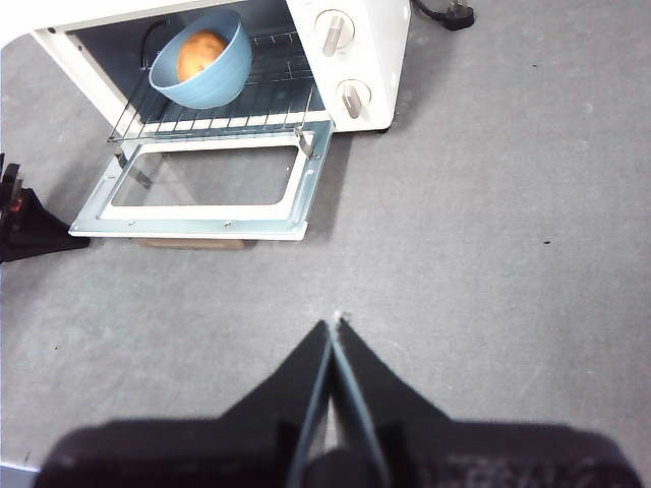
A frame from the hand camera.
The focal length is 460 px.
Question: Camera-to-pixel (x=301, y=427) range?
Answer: 7.7 centimeters.

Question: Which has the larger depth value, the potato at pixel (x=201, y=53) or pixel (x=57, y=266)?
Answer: Pixel (x=57, y=266).

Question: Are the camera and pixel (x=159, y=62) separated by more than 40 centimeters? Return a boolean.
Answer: True

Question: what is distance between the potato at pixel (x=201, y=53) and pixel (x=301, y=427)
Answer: 49.0 centimeters.

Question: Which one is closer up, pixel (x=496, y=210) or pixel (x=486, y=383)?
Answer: Pixel (x=486, y=383).

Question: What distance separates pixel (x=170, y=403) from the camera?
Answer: 42.8 centimeters.

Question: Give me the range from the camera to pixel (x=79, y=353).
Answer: 48.5 centimeters.

